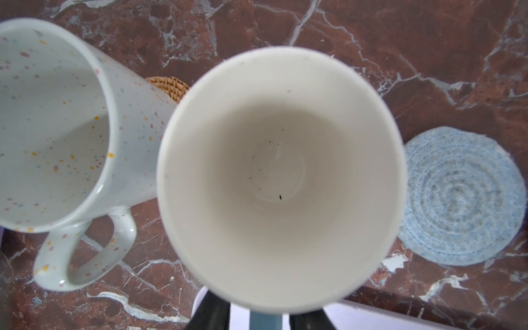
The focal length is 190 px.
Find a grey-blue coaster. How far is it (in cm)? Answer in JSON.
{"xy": [466, 194], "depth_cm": 15.4}
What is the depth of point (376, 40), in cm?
16.4
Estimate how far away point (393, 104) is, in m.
0.164
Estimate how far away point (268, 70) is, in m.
0.068
